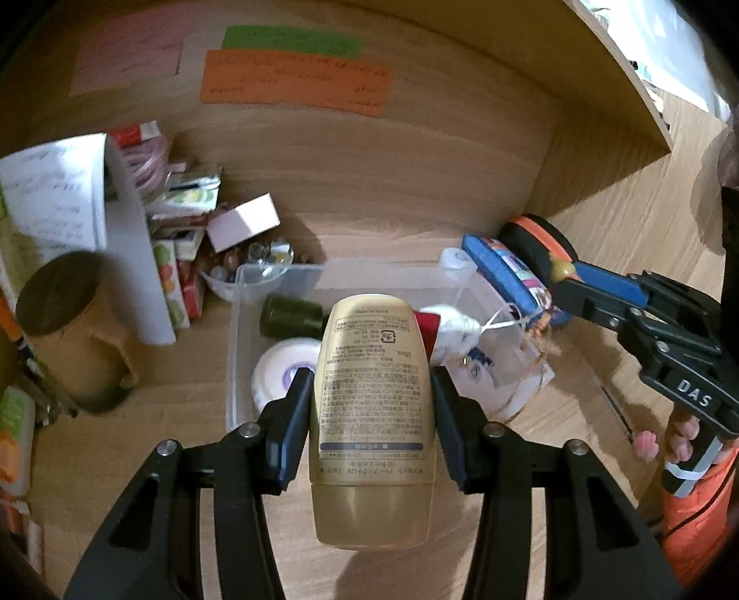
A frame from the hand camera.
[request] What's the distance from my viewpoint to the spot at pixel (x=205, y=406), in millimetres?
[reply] Looks like 207 mm.
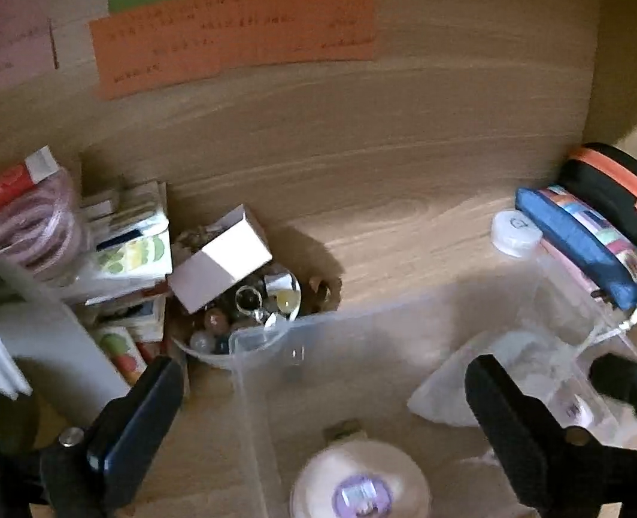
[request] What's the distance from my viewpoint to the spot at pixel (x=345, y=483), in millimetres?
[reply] Looks like 155 mm.
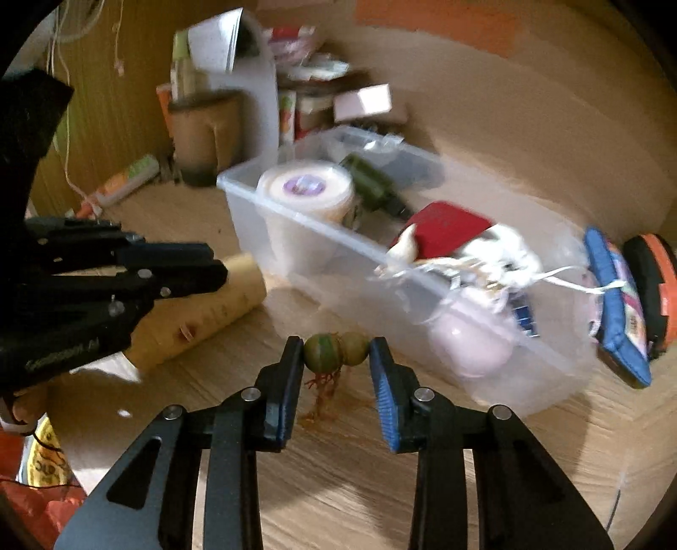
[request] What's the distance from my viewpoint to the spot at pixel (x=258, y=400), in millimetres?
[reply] Looks like 74 mm.
